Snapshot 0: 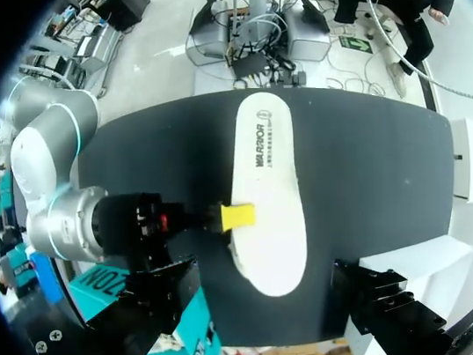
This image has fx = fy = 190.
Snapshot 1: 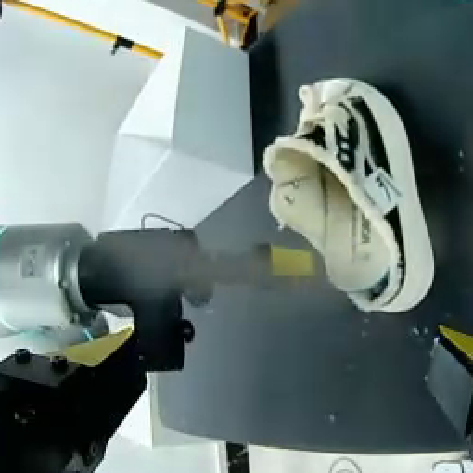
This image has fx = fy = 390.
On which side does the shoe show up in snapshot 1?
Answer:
right
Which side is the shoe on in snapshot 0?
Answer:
right
